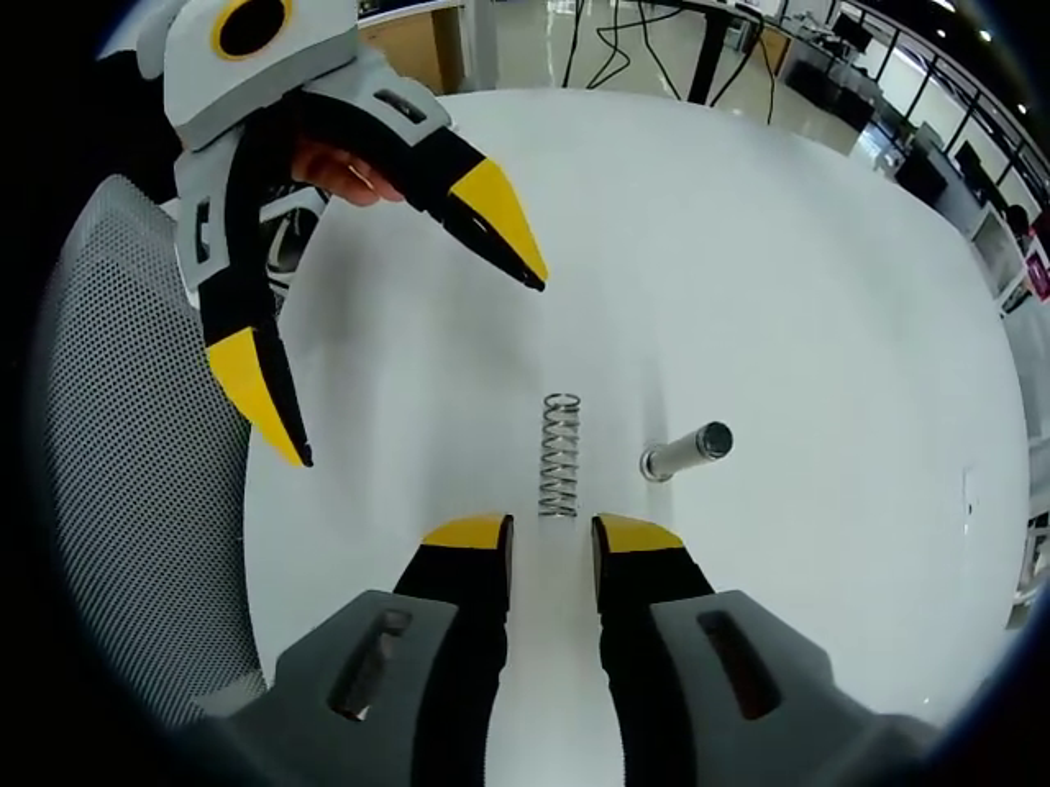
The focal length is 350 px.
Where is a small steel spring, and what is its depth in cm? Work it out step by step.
Position in the image: (558, 454)
Endpoints: (557, 517), (561, 394)
Size in pixels = sqrt((561 - 557)^2 + (517 - 394)^2) = 123 px
True size ≈ 5.6 cm
Depth = focal length * true size / size in pixels = 350 * 5.6 / 123 = 15.9 cm
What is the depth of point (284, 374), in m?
0.089
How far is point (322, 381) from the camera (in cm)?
16.3
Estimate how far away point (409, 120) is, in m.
0.091
